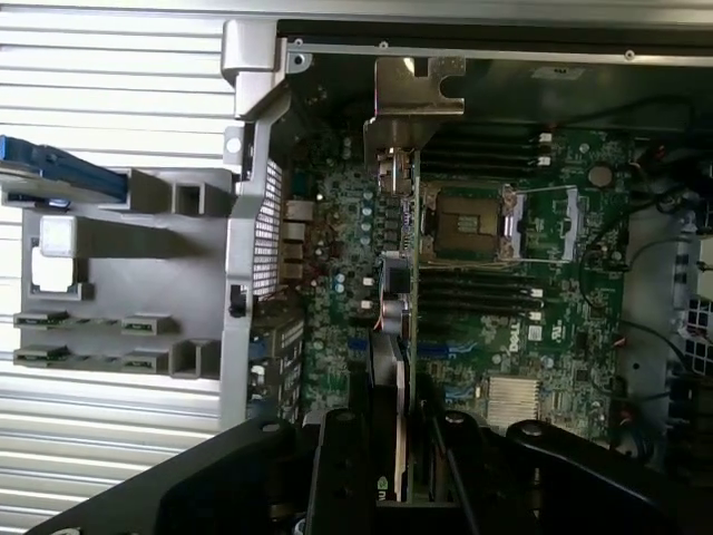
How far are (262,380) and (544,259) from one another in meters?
0.264

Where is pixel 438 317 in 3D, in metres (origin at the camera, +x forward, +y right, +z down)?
(0.401, 0.075, 0.041)

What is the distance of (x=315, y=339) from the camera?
412mm

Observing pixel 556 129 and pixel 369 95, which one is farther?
pixel 556 129

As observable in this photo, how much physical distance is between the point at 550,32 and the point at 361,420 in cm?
24.3

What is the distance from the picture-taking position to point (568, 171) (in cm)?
38.8

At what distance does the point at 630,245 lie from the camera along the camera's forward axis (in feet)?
1.295

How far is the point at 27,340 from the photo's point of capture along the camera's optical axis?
45.2cm

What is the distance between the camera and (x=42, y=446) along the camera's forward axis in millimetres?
457

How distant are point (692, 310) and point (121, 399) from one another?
55.4cm

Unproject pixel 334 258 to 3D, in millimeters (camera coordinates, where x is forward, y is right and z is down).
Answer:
(407, -19, -13)

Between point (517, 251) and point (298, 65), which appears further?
point (517, 251)

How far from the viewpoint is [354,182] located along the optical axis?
40.4 centimetres

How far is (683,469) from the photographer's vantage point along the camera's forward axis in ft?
1.094

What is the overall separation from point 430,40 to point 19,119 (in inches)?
17.46

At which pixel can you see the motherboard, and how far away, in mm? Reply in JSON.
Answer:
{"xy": [579, 280], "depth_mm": 381}

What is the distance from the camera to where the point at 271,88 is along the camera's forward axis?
259 millimetres

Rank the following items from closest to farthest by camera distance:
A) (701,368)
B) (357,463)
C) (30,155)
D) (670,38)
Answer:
1. (357,463)
2. (670,38)
3. (30,155)
4. (701,368)

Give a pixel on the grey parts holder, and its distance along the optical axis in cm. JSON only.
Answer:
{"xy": [124, 290], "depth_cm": 44.2}
